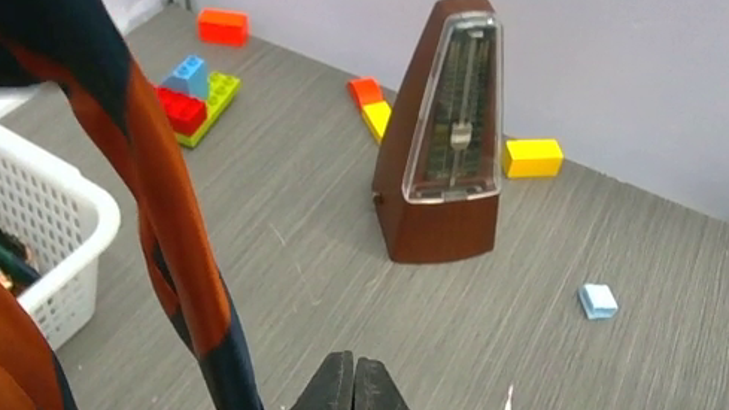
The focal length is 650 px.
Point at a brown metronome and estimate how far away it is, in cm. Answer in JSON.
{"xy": [434, 185], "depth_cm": 50.2}
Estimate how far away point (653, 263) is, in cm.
56.6
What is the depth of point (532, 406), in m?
0.474
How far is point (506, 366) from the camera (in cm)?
49.4
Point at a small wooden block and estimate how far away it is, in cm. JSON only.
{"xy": [535, 155], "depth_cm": 61.0}
